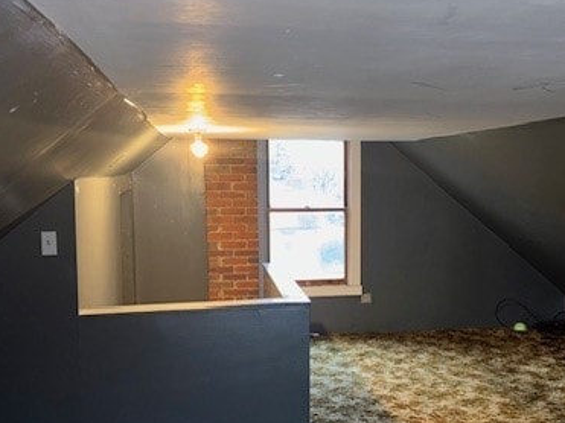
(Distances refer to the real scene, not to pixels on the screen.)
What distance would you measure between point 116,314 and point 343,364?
228 centimetres

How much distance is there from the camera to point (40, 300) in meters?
3.46

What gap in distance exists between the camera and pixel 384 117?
336 centimetres

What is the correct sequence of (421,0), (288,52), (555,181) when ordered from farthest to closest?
(555,181) → (288,52) → (421,0)

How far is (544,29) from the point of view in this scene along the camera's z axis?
4.59 feet

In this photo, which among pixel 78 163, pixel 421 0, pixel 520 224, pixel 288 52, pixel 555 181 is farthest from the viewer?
pixel 520 224

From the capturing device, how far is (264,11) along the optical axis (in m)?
1.30

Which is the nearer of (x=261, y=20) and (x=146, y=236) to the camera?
(x=261, y=20)

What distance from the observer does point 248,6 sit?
1.27 metres

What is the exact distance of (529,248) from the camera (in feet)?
18.7

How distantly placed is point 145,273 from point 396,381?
7.48 ft

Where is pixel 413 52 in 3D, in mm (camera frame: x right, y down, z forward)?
(299, -363, 1659)

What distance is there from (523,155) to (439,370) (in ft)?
6.25

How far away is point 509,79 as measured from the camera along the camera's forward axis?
2029 mm

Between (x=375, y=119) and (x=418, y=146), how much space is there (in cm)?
215

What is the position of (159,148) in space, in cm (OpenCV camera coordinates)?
(-92, -47, 564)

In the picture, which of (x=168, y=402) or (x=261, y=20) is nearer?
(x=261, y=20)

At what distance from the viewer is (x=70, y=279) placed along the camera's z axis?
11.4 ft

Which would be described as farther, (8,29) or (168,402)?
(168,402)

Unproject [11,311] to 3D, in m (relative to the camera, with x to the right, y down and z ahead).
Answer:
(-1.23, 0.46, 3.45)

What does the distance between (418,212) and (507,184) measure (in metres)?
1.74

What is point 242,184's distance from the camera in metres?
6.01

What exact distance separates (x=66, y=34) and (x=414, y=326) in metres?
5.20
